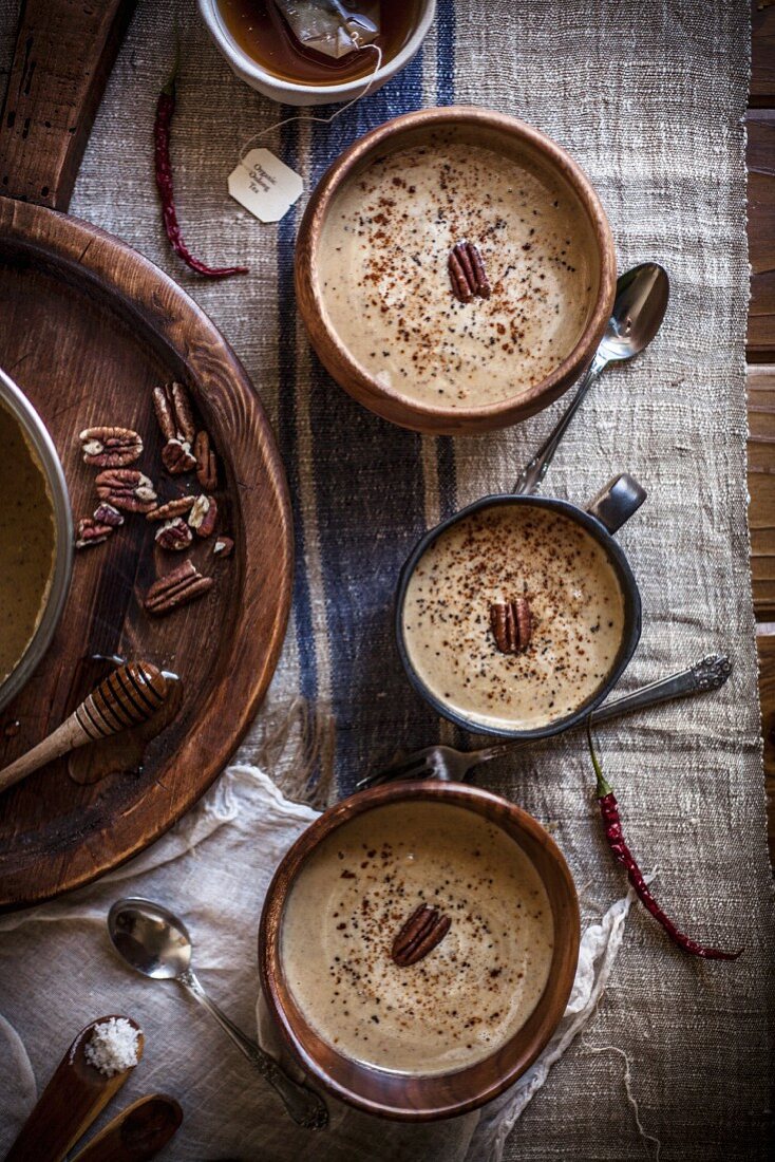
What's the depth to the spoon with ornate handle at (611, 349)?
A) 451 millimeters
B) 1188 millimeters
C) 732 millimeters
D) 1928 millimeters
C) 732 millimeters

How much distance lies between the dried red chili pepper at (636, 870) and the metal mug of soup at (521, 612), point to point?
A) 70 millimeters
B) 139 millimeters
B) 139 millimeters

What is the depth value of the silver spoon at (173, 962)?
A) 471 millimeters
B) 704 millimeters
C) 315 millimeters
B) 704 millimeters

distance camera the metal mug of soup
A) 376 millimeters
B) 693 millimeters
C) 1278 millimeters
B) 693 millimeters

What's the z-distance of the spot at pixel (756, 267) from the camera?
A) 761 millimeters
B) 438 millimeters
A) 761 millimeters

Between the spoon with ornate handle at (611, 349) and the silver spoon at (173, 962), how far is it?
A) 1551 millimeters
B) 733 millimeters
C) 3281 millimeters
D) 346 millimeters
D) 346 millimeters

how far away is the fork from the camera in this shot
A) 1490 millimeters
B) 730 millimeters
B) 730 millimeters

I'd like to know the distance between the spot at pixel (756, 267) and the fork at (617, 707).
A) 547 millimeters
B) 351 millimeters
C) 225 millimeters
D) 145 millimeters
C) 225 millimeters

